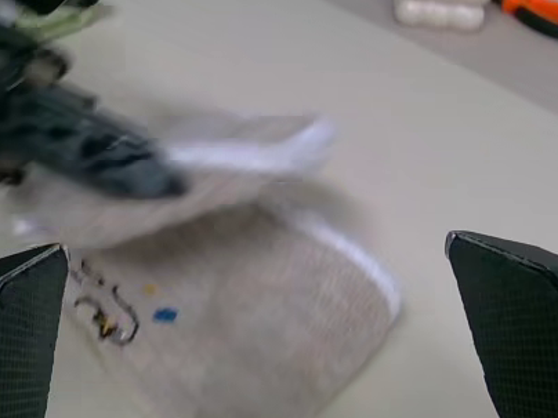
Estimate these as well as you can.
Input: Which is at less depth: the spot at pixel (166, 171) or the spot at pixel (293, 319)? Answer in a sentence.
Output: Weighing the spot at pixel (166, 171) against the spot at pixel (293, 319) for camera distance, the nearer is the spot at pixel (166, 171).
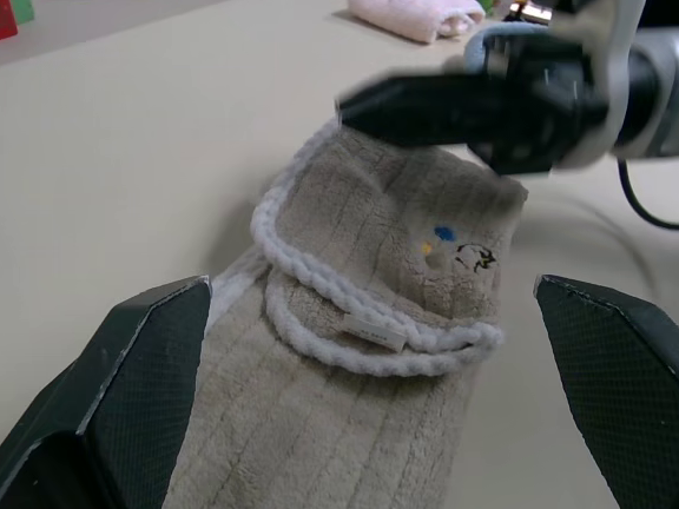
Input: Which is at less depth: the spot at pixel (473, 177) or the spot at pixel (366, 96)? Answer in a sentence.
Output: Weighing the spot at pixel (473, 177) against the spot at pixel (366, 96) for camera distance, the nearer is the spot at pixel (366, 96).
